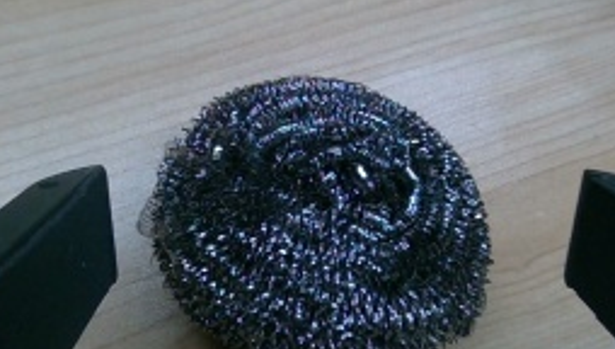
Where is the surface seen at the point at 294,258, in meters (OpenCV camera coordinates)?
(-0.003, 0.016, 0.102)

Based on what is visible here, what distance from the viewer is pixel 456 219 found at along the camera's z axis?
10.9 centimetres

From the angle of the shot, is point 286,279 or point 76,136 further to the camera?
point 76,136

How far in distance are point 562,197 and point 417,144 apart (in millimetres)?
72

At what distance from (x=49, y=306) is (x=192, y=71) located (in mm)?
98

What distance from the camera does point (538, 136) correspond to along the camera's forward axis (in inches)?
6.33

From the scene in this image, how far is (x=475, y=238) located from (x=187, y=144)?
6.3 cm

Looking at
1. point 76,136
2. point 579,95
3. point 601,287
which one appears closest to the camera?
point 601,287

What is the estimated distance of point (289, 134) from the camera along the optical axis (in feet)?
0.374

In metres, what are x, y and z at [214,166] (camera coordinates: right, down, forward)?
(-0.020, -0.002, 0.110)

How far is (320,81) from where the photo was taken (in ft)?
0.384

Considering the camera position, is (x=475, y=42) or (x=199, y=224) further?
(x=475, y=42)

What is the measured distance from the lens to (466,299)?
10.5 cm

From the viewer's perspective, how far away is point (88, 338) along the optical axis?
12.4cm

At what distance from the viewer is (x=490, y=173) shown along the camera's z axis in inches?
6.07

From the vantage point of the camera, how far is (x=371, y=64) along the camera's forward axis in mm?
165

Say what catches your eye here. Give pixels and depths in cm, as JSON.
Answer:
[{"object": "wooden table", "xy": [78, 3], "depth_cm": 16.2}, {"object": "steel wool scourer", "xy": [320, 221], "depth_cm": 10.6}]

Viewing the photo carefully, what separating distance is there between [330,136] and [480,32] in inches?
3.50
